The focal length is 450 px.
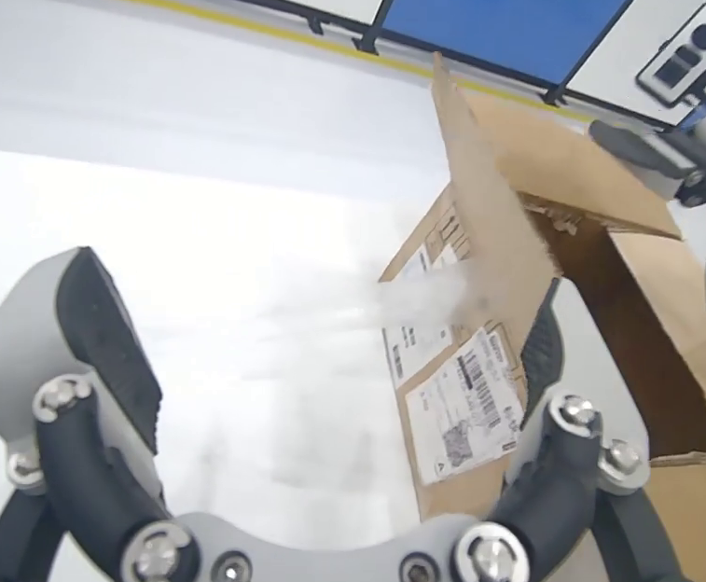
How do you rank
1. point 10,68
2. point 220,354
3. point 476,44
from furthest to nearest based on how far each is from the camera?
1. point 476,44
2. point 10,68
3. point 220,354

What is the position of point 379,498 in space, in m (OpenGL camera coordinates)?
(0.022, -0.173, -0.382)

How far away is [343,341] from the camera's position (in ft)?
1.47

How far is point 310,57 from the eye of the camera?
2.14m

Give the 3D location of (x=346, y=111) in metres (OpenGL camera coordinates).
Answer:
(-0.026, 0.821, -1.988)

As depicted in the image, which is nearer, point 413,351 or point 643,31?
point 413,351

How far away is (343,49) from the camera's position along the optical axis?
2337 millimetres

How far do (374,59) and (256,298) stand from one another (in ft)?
7.84

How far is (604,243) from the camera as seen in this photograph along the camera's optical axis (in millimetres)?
465

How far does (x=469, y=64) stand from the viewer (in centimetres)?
276.3

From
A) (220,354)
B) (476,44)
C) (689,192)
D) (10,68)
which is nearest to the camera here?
(689,192)

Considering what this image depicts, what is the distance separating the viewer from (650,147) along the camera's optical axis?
243 millimetres

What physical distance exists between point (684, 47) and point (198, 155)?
55.63 inches

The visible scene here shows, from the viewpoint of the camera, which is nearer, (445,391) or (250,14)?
(445,391)

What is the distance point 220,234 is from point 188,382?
16.2 centimetres

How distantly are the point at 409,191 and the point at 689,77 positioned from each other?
1.56 meters

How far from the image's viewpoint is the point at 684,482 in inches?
10.78

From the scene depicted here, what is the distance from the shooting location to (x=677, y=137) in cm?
25.0

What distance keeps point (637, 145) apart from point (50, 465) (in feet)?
0.95

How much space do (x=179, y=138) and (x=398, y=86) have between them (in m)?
1.35

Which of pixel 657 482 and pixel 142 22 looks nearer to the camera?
pixel 657 482

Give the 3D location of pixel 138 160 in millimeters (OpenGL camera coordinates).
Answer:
(-674, 409, -1332)

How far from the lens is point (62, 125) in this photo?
128.0 cm
